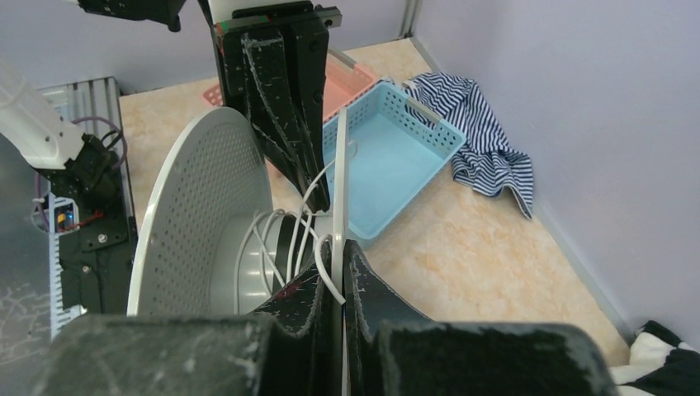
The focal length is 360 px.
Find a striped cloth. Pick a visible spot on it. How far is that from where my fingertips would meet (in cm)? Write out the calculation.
Where the fingertips would meet: pixel (340, 249), depth: about 14.9 cm
Striped cloth: pixel (483, 132), depth: about 76.0 cm
Forward = object depth - fingertip depth = 76.0 - 14.9 = 61.1 cm
Right of the fingertips: about 28.8 cm
Down from the fingertips: about -16.6 cm
Distance = sqrt(forward^2 + right^2 + down^2) = sqrt(61.1^2 + 28.8^2 + (-16.6)^2) = 69.6 cm
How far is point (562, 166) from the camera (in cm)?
65.7
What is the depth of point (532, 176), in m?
0.723
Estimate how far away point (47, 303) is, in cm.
53.6
